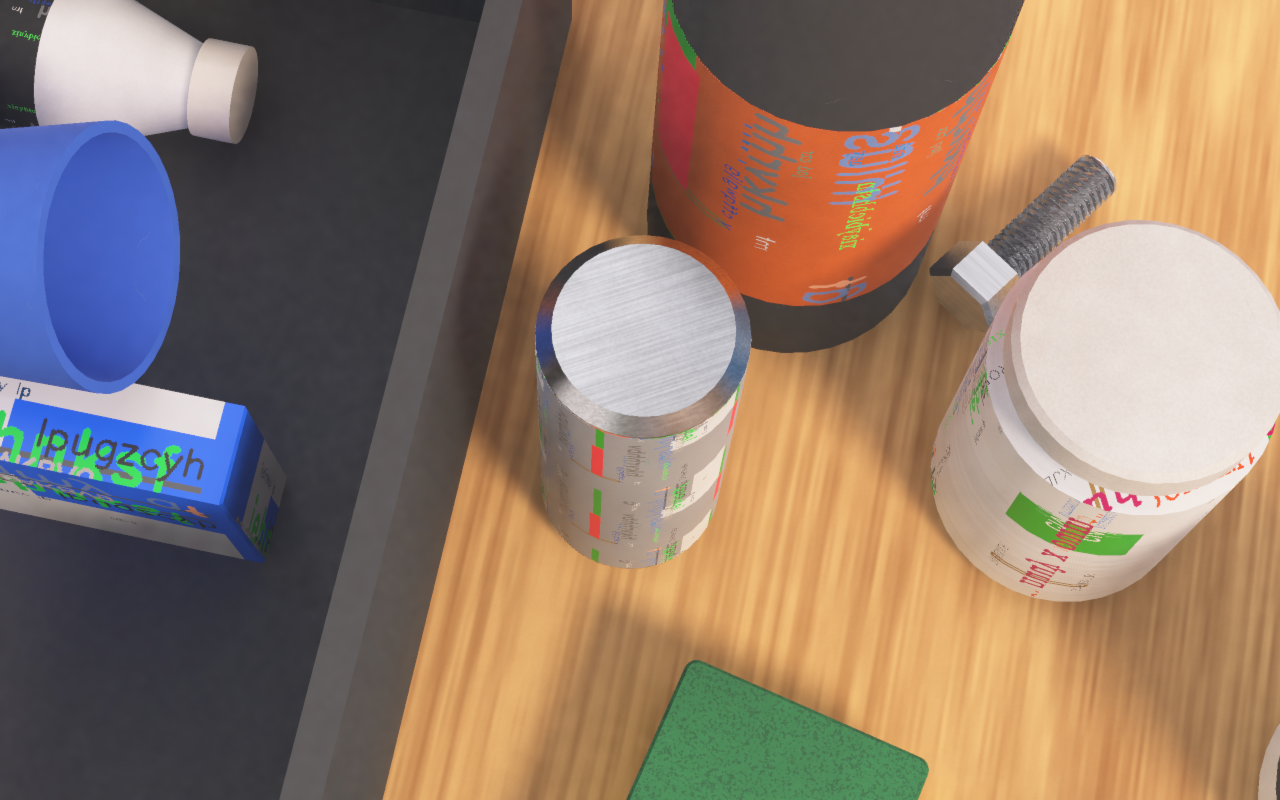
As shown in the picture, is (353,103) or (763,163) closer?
(763,163)

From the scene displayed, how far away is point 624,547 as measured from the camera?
62.5 centimetres

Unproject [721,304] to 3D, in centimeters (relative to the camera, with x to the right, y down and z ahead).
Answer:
(2.0, -2.3, 53.6)

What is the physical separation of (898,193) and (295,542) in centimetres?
20.9

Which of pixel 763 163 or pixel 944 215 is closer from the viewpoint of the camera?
pixel 763 163

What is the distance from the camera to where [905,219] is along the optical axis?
0.60 m

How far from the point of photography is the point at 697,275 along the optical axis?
1.767ft

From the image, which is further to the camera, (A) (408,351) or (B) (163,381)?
(B) (163,381)

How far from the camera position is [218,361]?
0.67 metres

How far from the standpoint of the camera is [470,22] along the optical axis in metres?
0.71

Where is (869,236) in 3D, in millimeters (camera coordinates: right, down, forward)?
(62, -44, 595)

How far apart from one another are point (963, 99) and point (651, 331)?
95mm

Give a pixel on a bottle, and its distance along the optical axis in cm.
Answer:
(120,70), 65.1 cm

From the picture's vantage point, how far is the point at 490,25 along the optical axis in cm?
57.5

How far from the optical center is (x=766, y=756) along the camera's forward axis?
59.8 centimetres

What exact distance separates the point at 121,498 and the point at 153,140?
146 mm

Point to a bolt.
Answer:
(1019, 245)

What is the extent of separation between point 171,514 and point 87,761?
82 millimetres

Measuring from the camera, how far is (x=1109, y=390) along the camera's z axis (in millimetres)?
548
